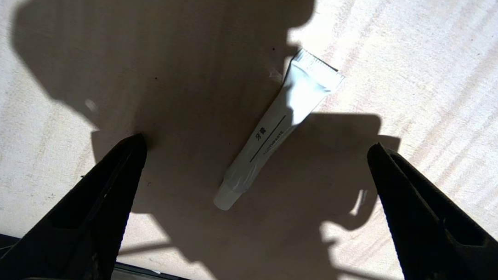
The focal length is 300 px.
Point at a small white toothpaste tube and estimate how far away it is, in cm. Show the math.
Pixel: (275, 133)
Edges: (224, 175), (324, 62)
Size in pixels = sqrt((324 - 224)^2 + (175 - 62)^2) = 151 px
True size ≈ 5.9 cm
Depth = focal length * true size / size in pixels = 300 * 5.9 / 151 = 11.7 cm
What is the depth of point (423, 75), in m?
0.107
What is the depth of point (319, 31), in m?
0.099
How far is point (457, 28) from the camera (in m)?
0.099
